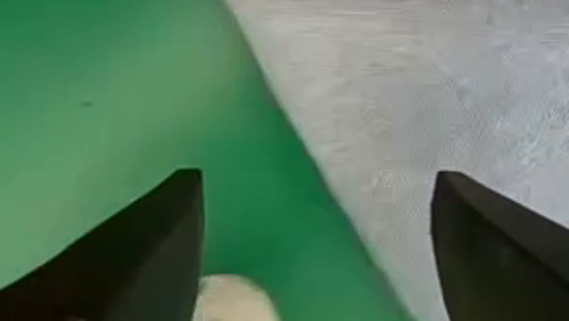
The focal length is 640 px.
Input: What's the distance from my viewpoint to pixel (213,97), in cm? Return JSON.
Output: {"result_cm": 17.2}
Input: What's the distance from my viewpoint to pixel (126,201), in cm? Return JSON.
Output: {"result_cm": 17.4}
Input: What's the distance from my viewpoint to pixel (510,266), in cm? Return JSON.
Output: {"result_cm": 8.0}
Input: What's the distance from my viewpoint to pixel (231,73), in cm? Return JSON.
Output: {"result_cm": 17.1}
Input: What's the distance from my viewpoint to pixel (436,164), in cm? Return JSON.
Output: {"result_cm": 17.0}
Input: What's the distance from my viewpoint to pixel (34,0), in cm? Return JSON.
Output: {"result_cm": 16.9}
